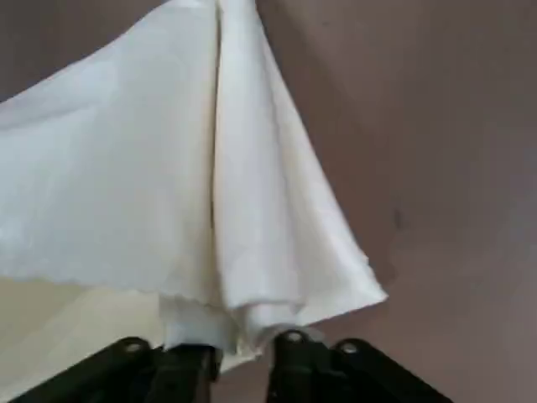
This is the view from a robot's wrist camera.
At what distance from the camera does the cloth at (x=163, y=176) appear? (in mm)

136

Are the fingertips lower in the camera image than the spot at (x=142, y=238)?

yes

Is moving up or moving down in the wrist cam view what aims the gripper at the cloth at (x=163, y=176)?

up

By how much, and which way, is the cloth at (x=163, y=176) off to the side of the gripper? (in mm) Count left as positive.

+36

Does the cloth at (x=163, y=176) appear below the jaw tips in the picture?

no

